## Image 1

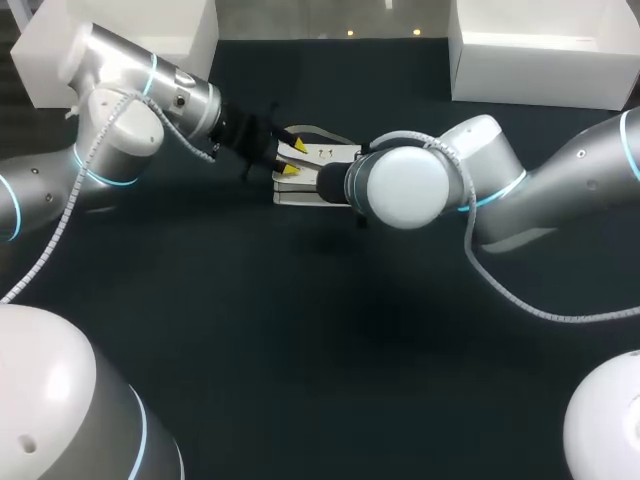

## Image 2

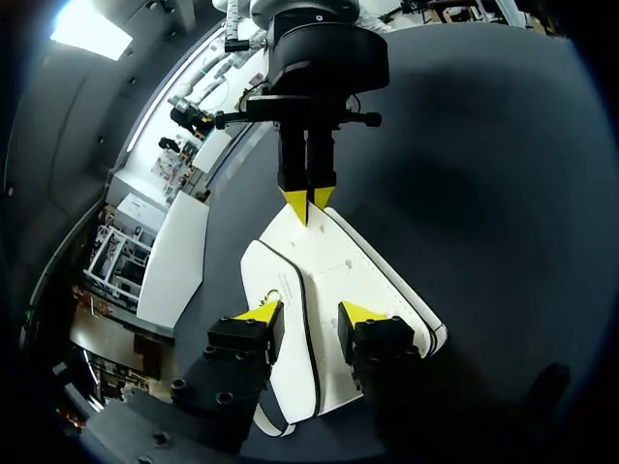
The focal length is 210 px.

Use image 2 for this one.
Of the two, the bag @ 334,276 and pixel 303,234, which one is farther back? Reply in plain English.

Probably pixel 303,234.

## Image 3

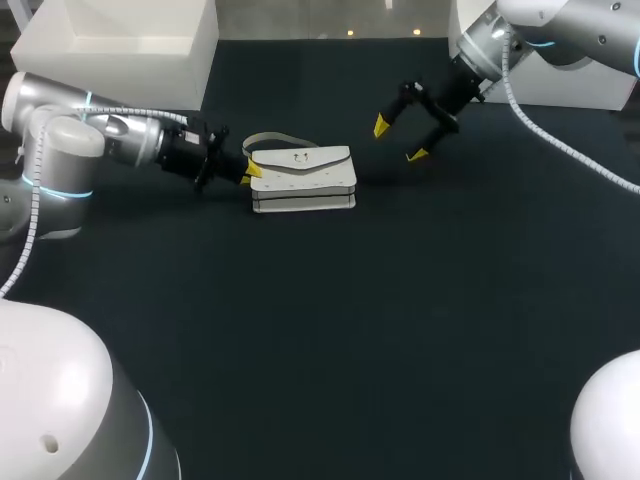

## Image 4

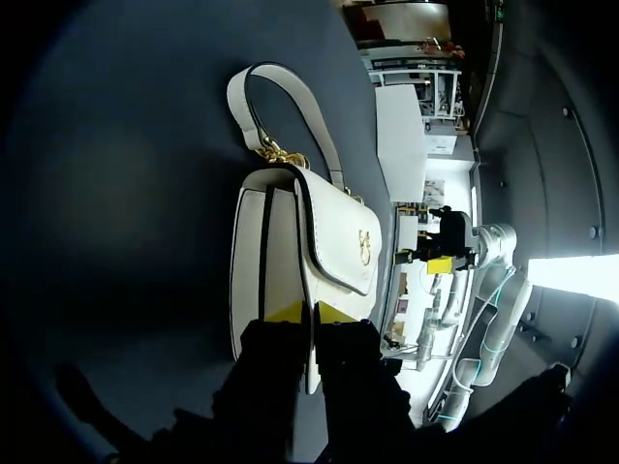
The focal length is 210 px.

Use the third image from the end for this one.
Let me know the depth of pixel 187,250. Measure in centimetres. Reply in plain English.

Roughly 49.8 centimeters from the viewpoint.

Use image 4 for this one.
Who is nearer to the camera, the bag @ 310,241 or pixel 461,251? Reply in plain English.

The bag @ 310,241.

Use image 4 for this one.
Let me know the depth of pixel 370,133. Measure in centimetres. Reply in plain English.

Depth: 47.3 centimeters.

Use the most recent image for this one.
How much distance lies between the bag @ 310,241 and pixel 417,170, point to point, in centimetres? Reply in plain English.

It's about 56.6 centimeters.

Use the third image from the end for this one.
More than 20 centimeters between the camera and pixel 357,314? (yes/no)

No.

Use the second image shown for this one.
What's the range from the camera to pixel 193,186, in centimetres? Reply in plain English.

Its depth is about 461.2 centimeters.

